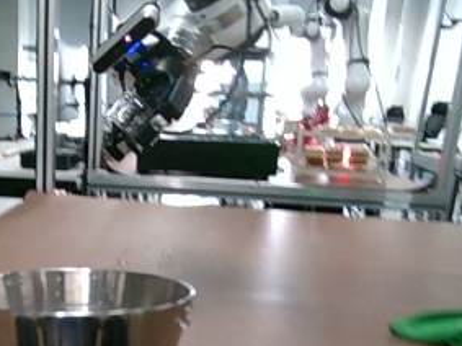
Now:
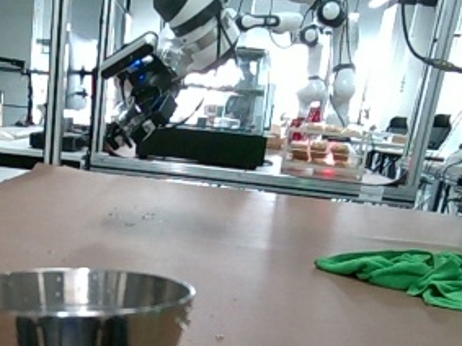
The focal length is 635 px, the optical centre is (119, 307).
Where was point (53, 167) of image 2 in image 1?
[46, 194]
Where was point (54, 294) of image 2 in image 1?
moved
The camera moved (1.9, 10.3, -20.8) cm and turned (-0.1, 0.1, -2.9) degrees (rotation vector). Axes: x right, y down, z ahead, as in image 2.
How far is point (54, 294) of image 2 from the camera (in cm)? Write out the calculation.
In image 1: it moved, so can't triangulate
Depth ~ 13.7 cm
